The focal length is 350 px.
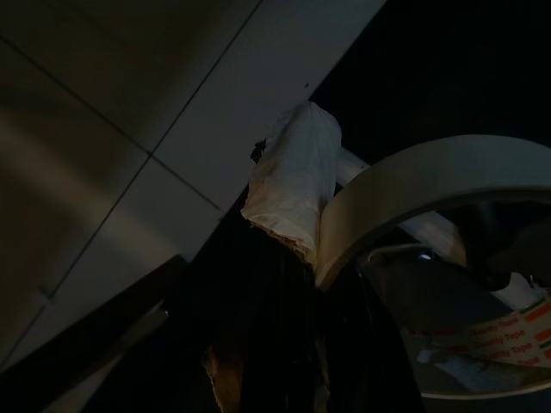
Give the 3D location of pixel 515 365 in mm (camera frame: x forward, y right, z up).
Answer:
(113, 77, -52)

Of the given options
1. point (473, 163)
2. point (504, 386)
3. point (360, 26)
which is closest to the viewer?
point (473, 163)

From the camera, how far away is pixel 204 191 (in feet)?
2.211

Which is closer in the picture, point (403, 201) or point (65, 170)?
point (403, 201)

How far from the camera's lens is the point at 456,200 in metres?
0.072

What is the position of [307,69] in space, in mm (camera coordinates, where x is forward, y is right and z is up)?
(638, 52, 247)

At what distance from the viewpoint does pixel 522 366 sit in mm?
113

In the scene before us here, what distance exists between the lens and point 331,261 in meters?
0.079

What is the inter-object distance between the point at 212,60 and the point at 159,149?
0.194 m

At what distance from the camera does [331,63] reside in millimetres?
635

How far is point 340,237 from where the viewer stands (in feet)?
0.262

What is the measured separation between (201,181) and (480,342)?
0.600m

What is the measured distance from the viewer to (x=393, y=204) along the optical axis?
0.076 metres

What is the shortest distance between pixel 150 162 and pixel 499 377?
2.188 feet

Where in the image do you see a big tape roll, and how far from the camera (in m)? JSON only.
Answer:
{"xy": [413, 184], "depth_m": 0.076}

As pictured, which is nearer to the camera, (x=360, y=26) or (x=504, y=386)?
(x=504, y=386)

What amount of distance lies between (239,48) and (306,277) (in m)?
0.644

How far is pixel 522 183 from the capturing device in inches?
2.78
